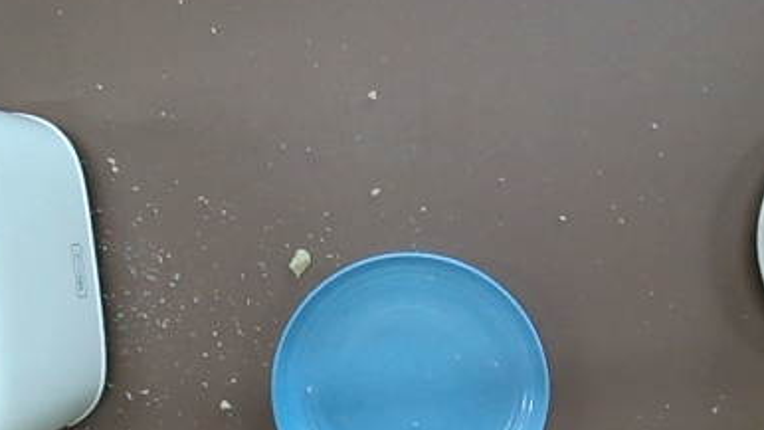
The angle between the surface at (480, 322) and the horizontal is 15 deg.
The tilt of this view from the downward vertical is 3 deg.
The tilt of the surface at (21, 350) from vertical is 4 deg.
